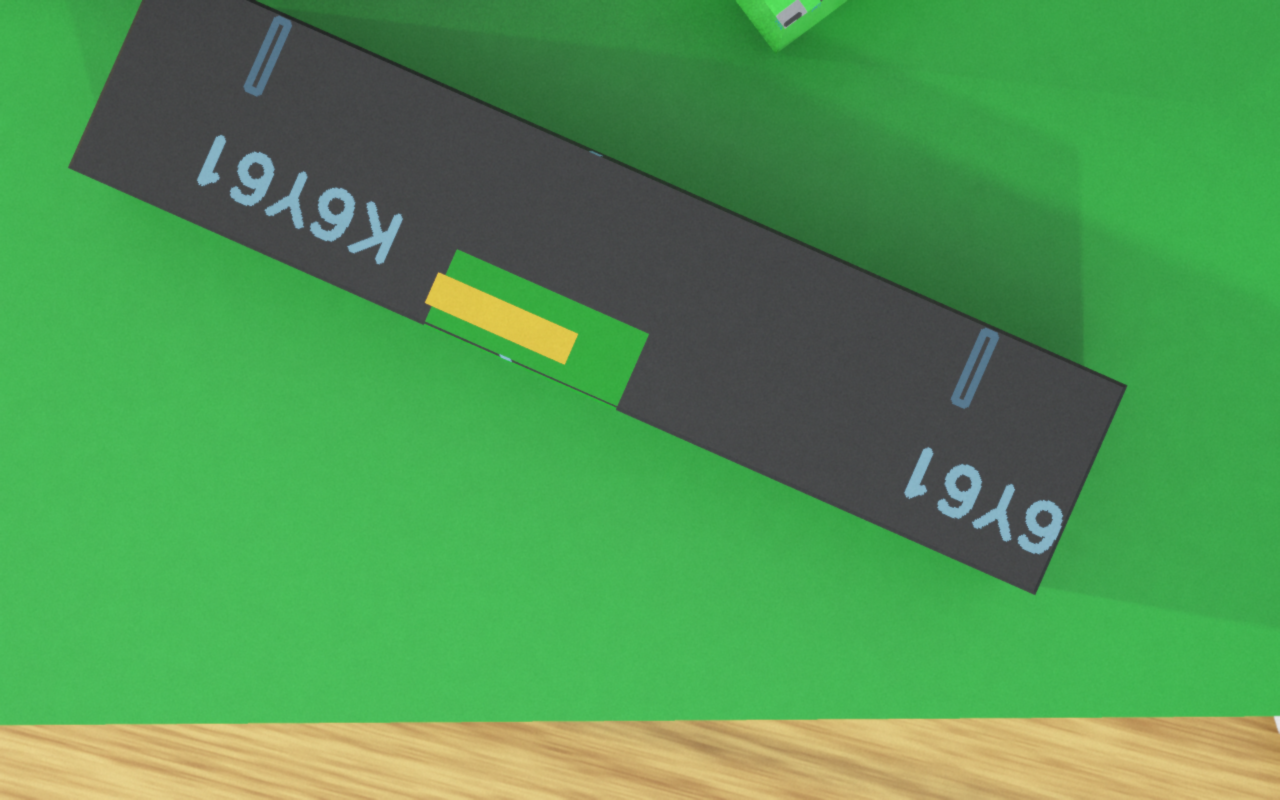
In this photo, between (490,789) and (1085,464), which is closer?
(1085,464)

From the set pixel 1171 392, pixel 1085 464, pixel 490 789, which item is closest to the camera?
pixel 1085 464

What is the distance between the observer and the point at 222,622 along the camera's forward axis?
0.450 m

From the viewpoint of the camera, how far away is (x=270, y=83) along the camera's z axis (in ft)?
1.346

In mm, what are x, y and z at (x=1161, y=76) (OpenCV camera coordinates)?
(110, -68, 451)

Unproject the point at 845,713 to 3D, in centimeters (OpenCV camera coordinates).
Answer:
(4.3, 6.6, 45.0)

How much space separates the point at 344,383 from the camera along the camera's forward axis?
1.479ft

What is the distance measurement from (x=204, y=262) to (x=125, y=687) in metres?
0.091

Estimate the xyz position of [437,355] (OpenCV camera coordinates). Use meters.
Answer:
(-0.043, -0.009, 0.451)

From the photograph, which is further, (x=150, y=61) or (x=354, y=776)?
(x=354, y=776)

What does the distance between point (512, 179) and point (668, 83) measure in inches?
2.23

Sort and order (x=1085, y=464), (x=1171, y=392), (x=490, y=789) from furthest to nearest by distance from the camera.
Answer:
1. (x=490, y=789)
2. (x=1171, y=392)
3. (x=1085, y=464)

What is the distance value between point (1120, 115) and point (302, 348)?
0.587 ft

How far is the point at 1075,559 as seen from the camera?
45.0cm

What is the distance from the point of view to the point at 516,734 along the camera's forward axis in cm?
69.6

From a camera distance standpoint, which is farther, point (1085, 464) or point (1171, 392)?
point (1171, 392)

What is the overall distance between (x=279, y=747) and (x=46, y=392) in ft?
0.889

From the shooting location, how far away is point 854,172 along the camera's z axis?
451 millimetres

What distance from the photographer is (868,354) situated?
1.345 ft

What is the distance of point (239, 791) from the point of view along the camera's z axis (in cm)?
69.6

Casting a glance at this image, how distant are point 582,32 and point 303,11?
0.059 meters

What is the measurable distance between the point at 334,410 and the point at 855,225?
0.116m

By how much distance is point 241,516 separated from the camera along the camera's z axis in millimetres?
450
